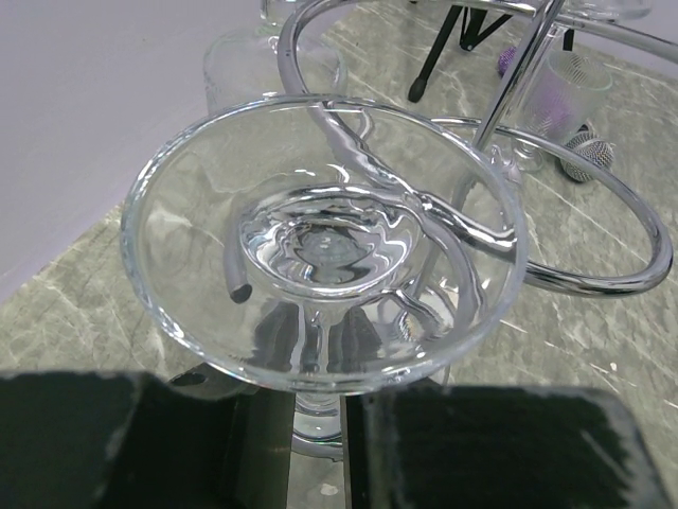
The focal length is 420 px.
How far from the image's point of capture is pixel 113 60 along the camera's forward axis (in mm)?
318

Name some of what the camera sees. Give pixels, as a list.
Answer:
- wine glass (211,211)

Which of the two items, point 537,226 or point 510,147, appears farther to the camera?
point 510,147

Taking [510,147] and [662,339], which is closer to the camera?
[662,339]

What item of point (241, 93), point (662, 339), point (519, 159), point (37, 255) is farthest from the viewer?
point (519, 159)

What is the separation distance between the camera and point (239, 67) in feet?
0.609

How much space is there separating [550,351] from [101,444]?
0.378m

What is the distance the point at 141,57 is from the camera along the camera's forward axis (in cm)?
34.0

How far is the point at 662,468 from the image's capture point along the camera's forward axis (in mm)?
305

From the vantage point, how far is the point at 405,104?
52.0 cm

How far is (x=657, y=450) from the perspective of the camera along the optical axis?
0.311m

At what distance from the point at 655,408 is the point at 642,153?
1.169 feet

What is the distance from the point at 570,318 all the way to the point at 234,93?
0.339m

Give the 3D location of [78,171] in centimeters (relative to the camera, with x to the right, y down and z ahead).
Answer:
(-20.7, -6.9, 32.9)

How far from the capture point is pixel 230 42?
0.187m

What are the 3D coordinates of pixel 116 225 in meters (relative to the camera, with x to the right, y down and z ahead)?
(-0.193, -0.028, 0.360)

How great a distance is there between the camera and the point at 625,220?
0.455m

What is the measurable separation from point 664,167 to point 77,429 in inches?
26.39
